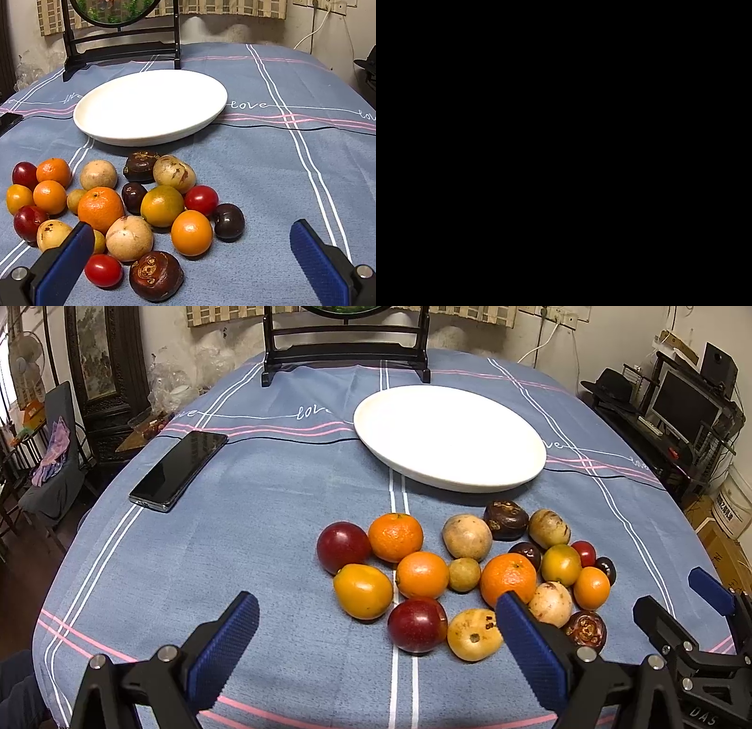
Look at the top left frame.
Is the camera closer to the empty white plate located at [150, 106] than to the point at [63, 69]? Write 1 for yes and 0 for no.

1

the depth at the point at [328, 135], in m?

Maybe 0.310m.

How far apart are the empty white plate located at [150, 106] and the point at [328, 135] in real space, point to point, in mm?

Estimated: 299mm.

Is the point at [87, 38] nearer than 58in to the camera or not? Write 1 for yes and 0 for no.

1

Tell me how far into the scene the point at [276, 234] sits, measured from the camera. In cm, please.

Depth: 19.6cm.

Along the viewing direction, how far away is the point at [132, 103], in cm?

It's roughly 41.9cm from the lens.

